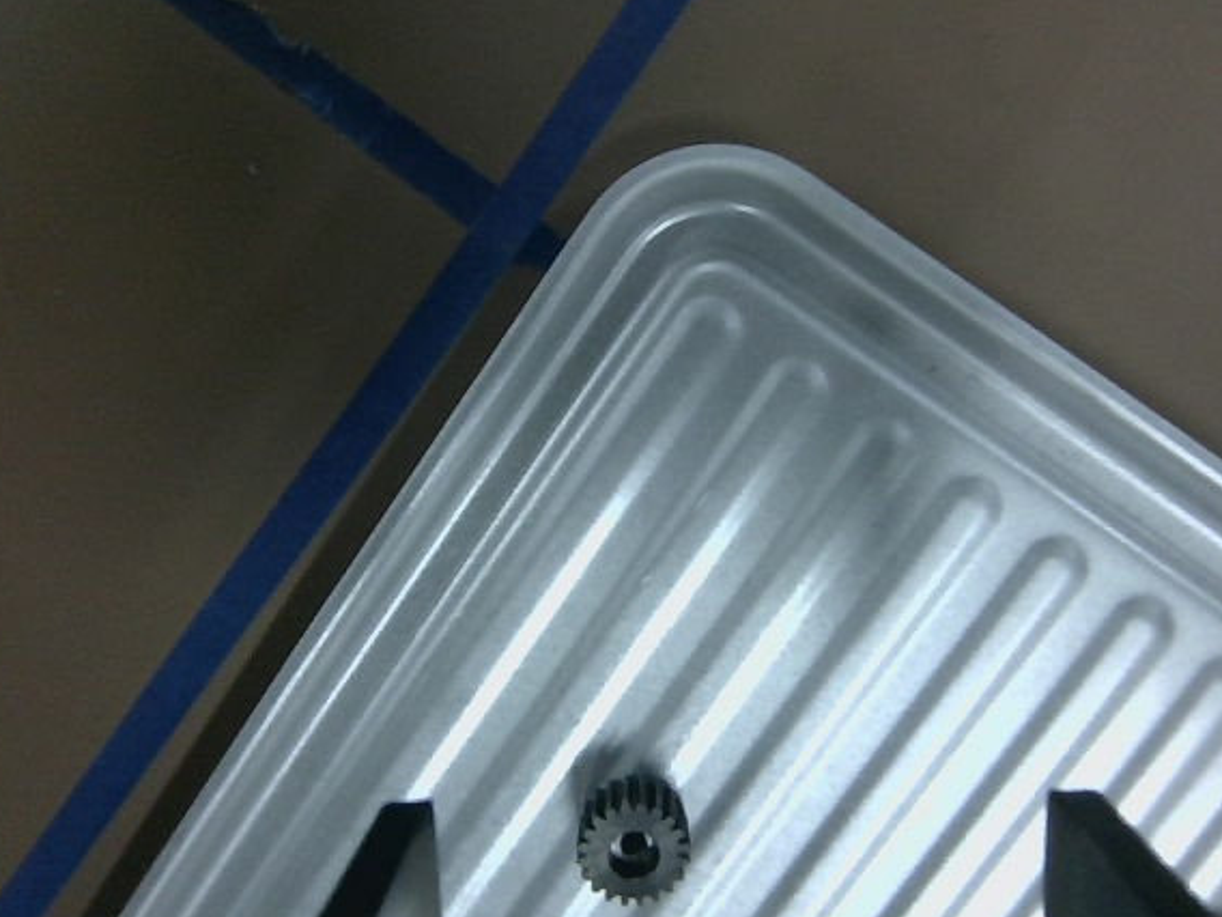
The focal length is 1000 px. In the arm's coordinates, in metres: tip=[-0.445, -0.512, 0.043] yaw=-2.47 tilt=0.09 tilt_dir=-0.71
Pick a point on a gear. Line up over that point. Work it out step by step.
Gear: at (635, 829)
Spot straight below the gripper: (725, 751)
Error right in the image ≈ -0.017 m
Error up in the image ≈ -0.011 m
Image right, in the arm's axes = (cos(yaw), sin(yaw)) = (cos(-2.47), sin(-2.47)) = (-0.783, -0.622)
Image up, in the arm's axes = (-sin(yaw), cos(yaw)) = (0.622, -0.783)
Move = error right × image right + error up × image up = -0.017 × (-0.783, -0.622) + (-0.011) × (0.622, -0.783) = (0.006, 0.019) m
Target = tip + move = (-0.445, -0.512) + (0.006, 0.019) = (-0.439, -0.493) m
Length of the move = √(0.006² + 0.019²) = 0.01992 m
Already lined up (within 0.02 m)? 0.01992 < 0.02, so yes
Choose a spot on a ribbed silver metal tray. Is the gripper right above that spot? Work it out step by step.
Ribbed silver metal tray: at (773, 524)
Spot straight below the gripper: (725, 751)
Error right in the image ≈ 0.010 m
Error up in the image ≈ 0.045 m
Image right, in the arm's axes = (cos(yaw), sin(yaw)) = (cos(-2.47), sin(-2.47)) = (-0.783, -0.622)
Image up, in the arm's axes = (-sin(yaw), cos(yaw)) = (0.622, -0.783)
Move = error right × image right + error up × image up = 0.010 × (-0.783, -0.622) + 0.045 × (0.622, -0.783) = (0.020, -0.041) m
Target = tip + move = (-0.445, -0.512) + (0.020, -0.041) = (-0.425, -0.553) m
Length of the move = √(0.020² + (-0.041)²) = 0.046 m
Lined up (within 0.02 m)? 0.046 ≥ 0.02, so no
